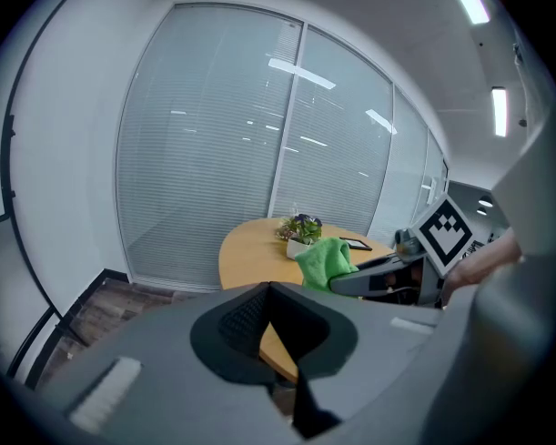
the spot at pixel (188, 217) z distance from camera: 75.9 cm
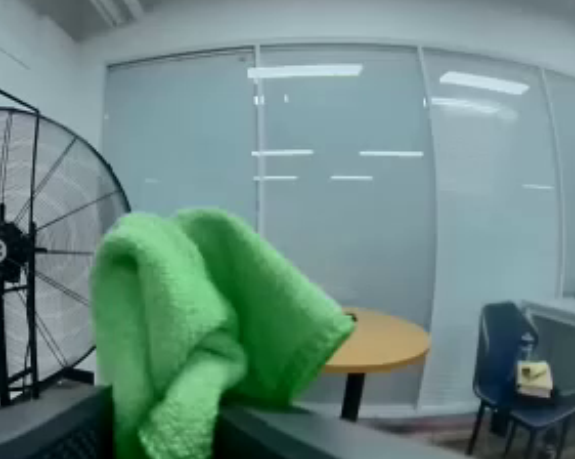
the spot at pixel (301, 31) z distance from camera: 198.2 cm
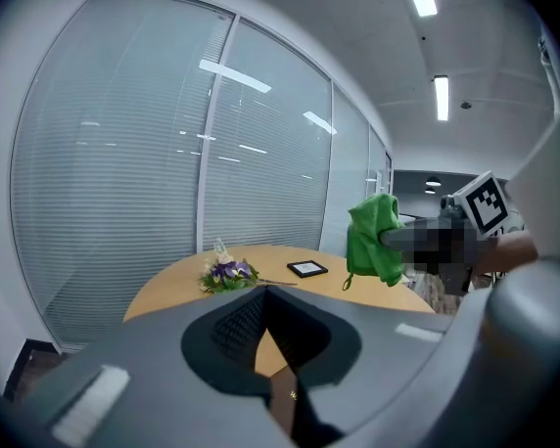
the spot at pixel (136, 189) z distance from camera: 46.3 cm
